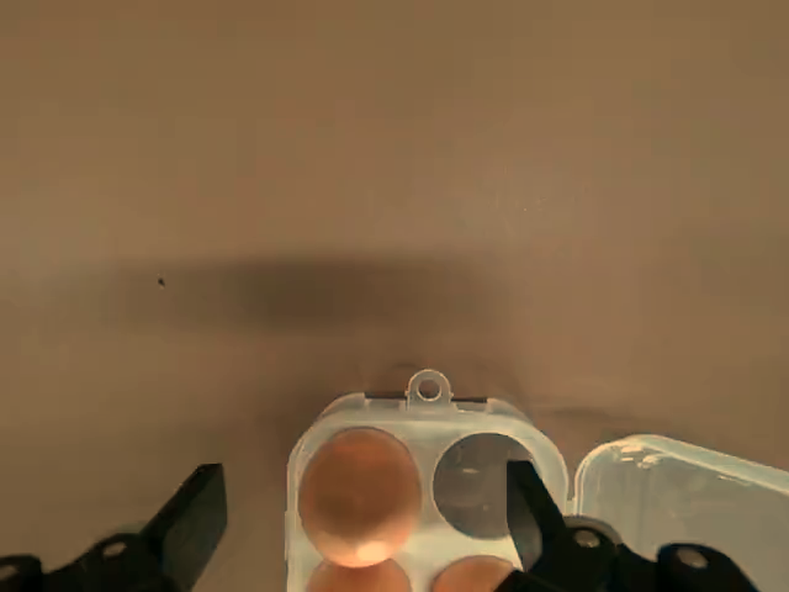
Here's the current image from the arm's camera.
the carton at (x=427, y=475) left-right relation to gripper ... right
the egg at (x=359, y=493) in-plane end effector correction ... left: 0.004 metres, down: 0.011 metres
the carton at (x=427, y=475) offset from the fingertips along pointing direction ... 0.022 metres
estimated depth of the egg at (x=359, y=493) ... 0.158 metres
